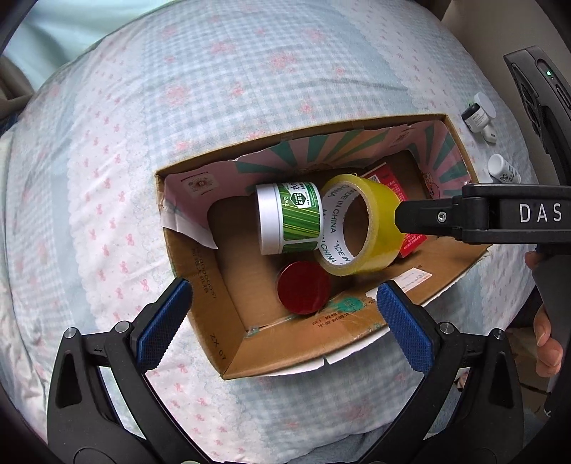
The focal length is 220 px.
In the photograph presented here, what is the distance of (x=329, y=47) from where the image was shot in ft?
0.962

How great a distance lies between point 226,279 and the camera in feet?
0.754

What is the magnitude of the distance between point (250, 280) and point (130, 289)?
0.163 m

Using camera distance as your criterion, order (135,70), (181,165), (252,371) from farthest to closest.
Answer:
(135,70)
(181,165)
(252,371)

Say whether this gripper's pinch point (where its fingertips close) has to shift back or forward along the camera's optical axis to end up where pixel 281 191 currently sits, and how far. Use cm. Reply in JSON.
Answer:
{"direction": "forward", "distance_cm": 5.7}

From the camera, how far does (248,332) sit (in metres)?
0.214

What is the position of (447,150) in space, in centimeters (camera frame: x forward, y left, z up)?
(20.6, -19.8, 8.3)

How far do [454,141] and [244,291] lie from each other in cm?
30.1

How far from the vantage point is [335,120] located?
0.277 metres

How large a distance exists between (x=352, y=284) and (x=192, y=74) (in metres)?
0.372

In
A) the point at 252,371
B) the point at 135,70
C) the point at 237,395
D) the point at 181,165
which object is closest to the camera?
the point at 252,371

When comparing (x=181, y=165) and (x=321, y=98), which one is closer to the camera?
(x=181, y=165)

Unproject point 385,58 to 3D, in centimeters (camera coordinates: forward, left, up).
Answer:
(30.3, -18.9, 30.2)

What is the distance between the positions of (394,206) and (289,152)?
0.348ft

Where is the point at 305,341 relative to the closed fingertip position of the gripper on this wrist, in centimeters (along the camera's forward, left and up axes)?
(3.0, -1.7, -6.7)

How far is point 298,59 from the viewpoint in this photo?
28.3 cm

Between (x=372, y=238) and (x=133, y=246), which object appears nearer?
(x=372, y=238)

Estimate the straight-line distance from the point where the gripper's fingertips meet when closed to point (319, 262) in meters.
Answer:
0.089

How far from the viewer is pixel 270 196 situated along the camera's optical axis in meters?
0.185

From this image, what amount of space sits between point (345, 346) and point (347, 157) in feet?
0.618

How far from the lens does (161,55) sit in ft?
0.880

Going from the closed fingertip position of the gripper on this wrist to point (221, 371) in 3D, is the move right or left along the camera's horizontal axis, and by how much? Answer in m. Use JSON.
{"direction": "left", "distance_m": 0.048}

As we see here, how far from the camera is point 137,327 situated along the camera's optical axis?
2.63 inches

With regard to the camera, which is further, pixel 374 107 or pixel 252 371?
pixel 374 107

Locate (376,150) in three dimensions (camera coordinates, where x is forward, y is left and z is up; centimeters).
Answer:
(22.3, -10.2, 7.5)

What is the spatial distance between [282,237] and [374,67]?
34.2 centimetres

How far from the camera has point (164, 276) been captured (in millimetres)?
228
